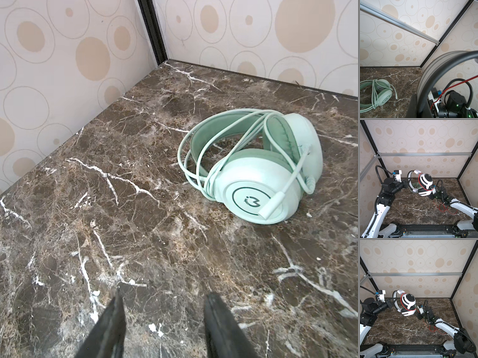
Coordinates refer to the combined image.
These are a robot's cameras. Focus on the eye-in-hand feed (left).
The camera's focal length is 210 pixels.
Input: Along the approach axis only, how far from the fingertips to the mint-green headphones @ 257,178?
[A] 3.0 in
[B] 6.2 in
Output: B
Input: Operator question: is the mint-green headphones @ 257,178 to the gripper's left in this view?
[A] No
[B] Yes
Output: A
